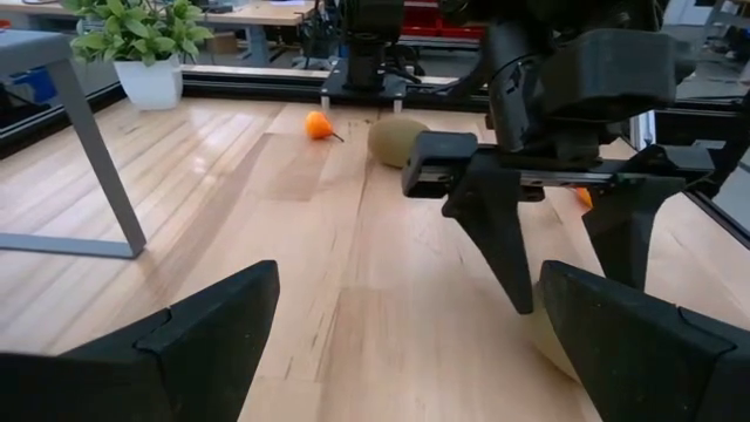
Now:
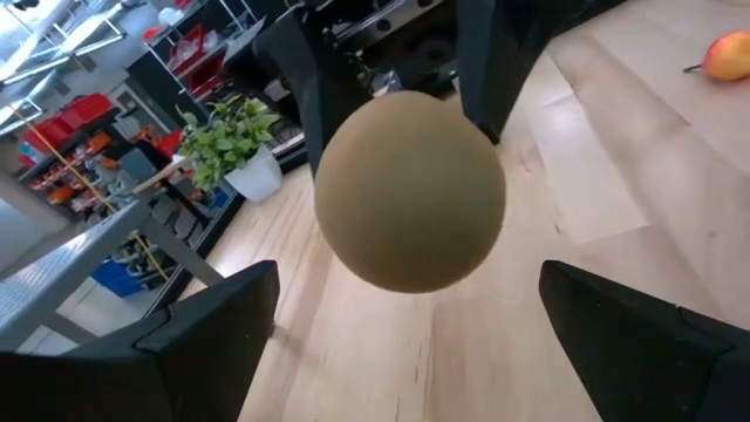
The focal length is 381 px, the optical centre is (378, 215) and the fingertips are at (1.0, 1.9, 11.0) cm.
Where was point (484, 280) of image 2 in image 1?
[392, 277]
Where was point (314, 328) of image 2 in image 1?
[197, 268]
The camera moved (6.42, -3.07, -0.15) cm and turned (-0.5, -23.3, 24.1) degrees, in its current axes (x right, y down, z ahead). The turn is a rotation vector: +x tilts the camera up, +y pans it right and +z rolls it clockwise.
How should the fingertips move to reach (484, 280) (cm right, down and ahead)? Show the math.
In image 1: (392, 277)
Lens distortion: small
Corrected for the turn = (392, 277) rotated by (0.5, 23.3, -24.1) degrees = (582, 233)
Shift in x = 582 − 484 = 98 px
Pixels from centre = 582 − 378 = 204 px
Depth = (focal length × move right − pixels from centre × move ahead) ÷ shift = (381 × 6.42 − 204 × (-0.15)) ÷ 98 = (2446.02 − (-30.6)) ÷ 98 = 2476.62 ÷ 98 = 25.3 cm
Right of the camera = (x − centre x) × depth ÷ focal length = (484 − 378) × 25.3 ÷ 381 = 7.0 cm
Down from the camera = (y − centre y) × depth ÷ focal length = (280 − 215) × 25.3 ÷ 381 = 4.3 cm
From the fingertips = (right, down, depth) − fingertips = (7.0, 4.3, 25.3) − (1.0, 1.9, 11.0) = (6.0, 2.4, 14.3) cm
Would closing now pinch that exact spot? no
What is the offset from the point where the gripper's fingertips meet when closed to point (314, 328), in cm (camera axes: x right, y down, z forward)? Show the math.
In image 1: (197, 268)
Lens distortion: small
Corrected for the turn = (197, 268) rotated by (0.5, 23.3, -24.1) degrees = (392, 293)
Shift in x = 392 − 314 = 78 px
Pixels from centre = 392 − 378 = 14 px
Depth = (focal length × move right − pixels from centre × move ahead) ÷ shift = (381 × 6.42 − 14 × (-0.15)) ÷ 78 = (2446.02 − (-2.1)) ÷ 78 = 2448.12 ÷ 78 = 31.4 cm
Right of the camera = (x − centre x) × depth ÷ focal length = (314 − 378) × 31.4 ÷ 381 = -5.3 cm
Down from the camera = (y − centre y) × depth ÷ focal length = (328 − 215) × 31.4 ÷ 381 = 9.3 cm
From the fingertips = (right, down, depth) − fingertips = (-5.3, 9.3, 31.4) − (1.0, 1.9, 11.0) = (-6.3, 7.4, 20.4) cm
Would closing now pinch that exact spot? no
